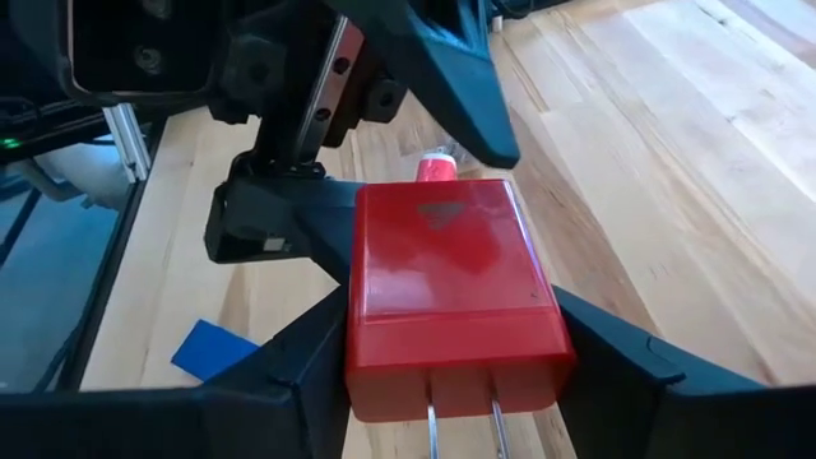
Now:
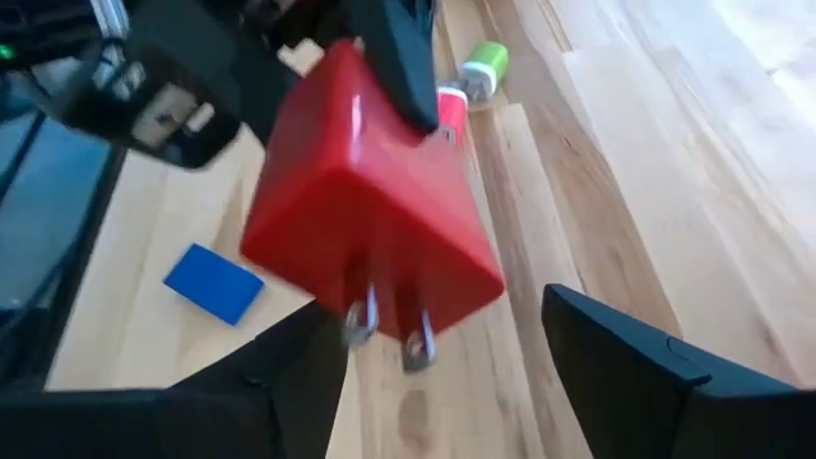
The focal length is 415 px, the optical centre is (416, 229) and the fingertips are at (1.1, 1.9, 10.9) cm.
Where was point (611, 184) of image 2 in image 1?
[597, 231]
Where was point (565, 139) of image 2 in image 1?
[550, 192]
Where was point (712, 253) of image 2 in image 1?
[699, 292]
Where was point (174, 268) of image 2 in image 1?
[180, 346]
